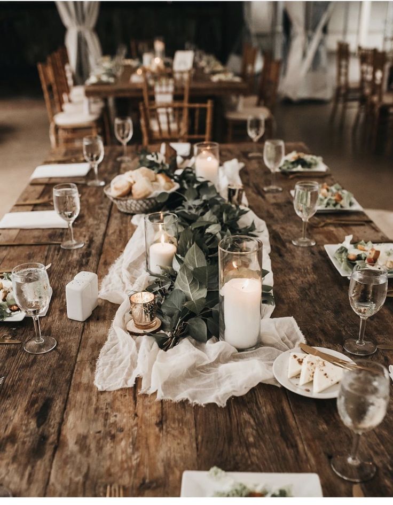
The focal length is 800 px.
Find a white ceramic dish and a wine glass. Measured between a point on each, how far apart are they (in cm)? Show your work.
White ceramic dish: at (250, 479), depth ≈ 129.1 cm
Wine glass: at (33, 301), depth ≈ 157.7 cm
Offset in the image plane ≈ 49.0 cm
Depth offset = 157.7 - 129.1 = 28.6 cm
Distance = √(offset in the image plane² + depth offset²) = √(49.0² + 28.6²) = 56.7 cm
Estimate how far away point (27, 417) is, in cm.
144.6
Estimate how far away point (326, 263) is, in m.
2.01
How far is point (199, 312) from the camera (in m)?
1.65
